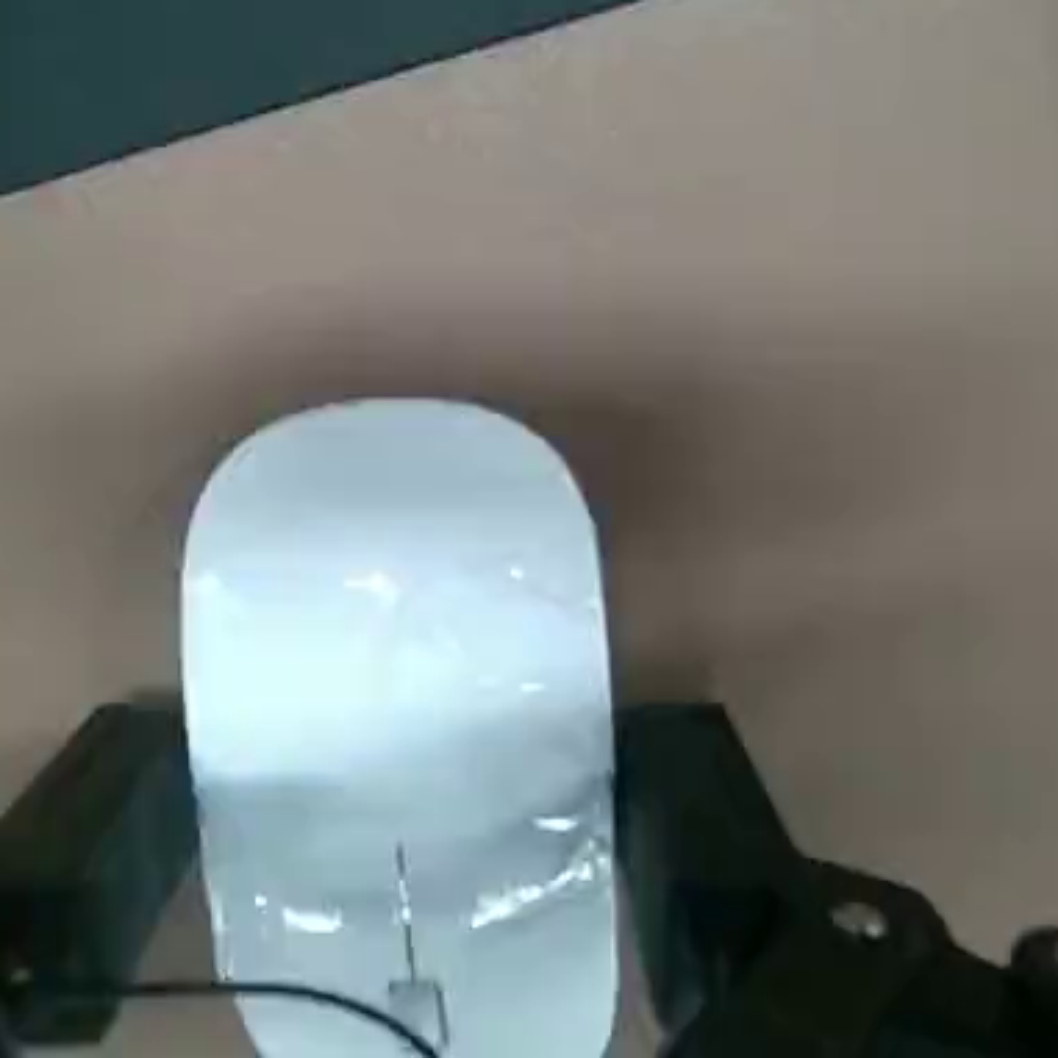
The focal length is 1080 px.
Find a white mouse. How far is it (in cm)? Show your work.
Position in the image: (401, 695)
Endpoints: (189, 733), (608, 726)
Size in the image = √((608 - 189)² + (733 - 726)²) = 419 px
Real size ≈ 5.3 cm
Depth = focal length × real size / size in the image = 1080 × 5.3 / 419 = 13.7 cm
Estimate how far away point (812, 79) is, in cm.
14.8
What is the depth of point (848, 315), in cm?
15.3
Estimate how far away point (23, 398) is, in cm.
16.4
